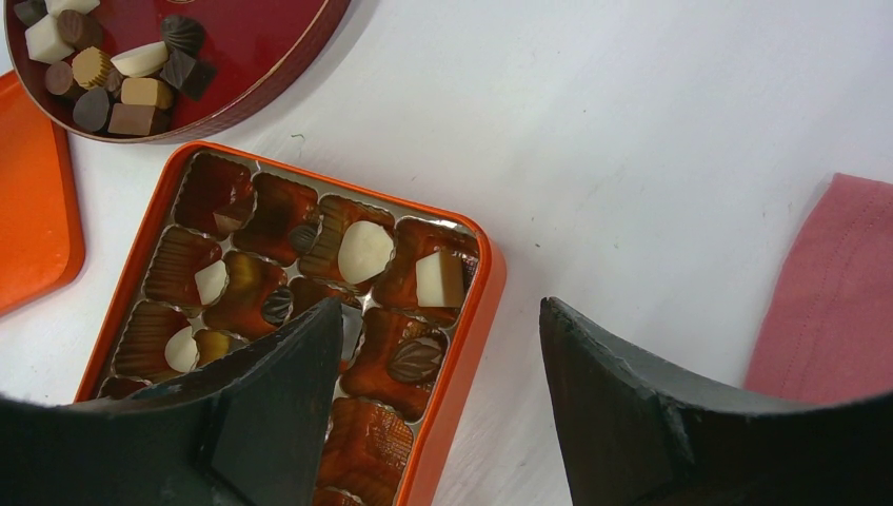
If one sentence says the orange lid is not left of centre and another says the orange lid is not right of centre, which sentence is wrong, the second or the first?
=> The first.
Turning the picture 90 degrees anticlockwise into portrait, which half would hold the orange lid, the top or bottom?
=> Bottom.
